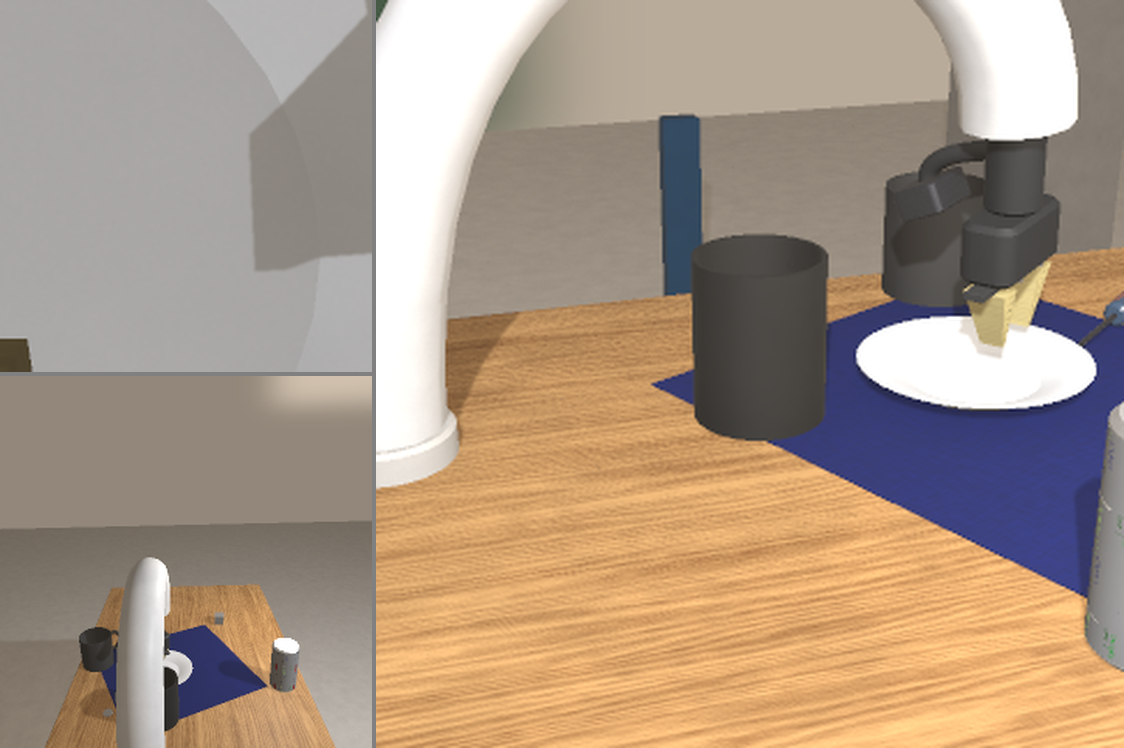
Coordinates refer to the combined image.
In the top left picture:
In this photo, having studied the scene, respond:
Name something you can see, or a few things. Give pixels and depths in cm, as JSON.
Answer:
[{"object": "plate", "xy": [138, 125], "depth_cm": 10.7}]

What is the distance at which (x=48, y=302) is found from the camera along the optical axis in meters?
0.118

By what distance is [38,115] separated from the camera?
10.8 cm

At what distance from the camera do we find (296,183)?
0.109 metres

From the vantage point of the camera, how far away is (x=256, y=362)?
12.0cm

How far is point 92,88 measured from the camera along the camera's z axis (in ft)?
0.347
